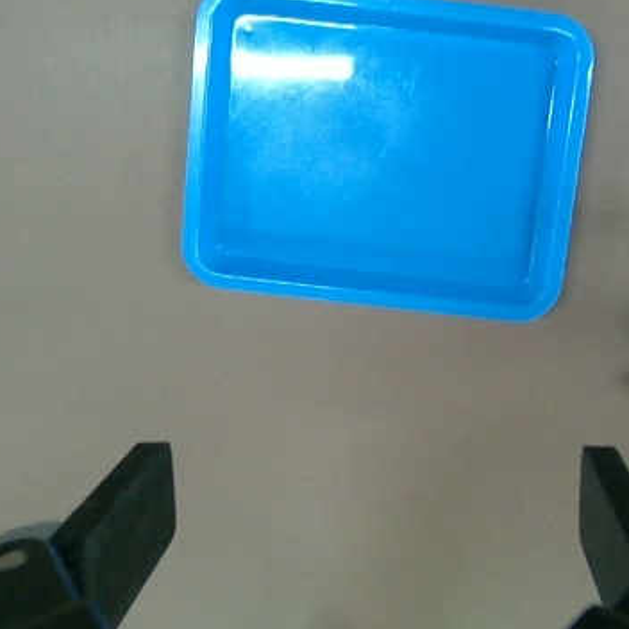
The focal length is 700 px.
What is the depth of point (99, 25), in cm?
60.3
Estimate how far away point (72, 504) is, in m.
0.667
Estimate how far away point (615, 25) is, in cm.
60.5
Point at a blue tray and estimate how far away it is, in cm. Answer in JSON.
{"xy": [385, 143], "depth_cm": 61.8}
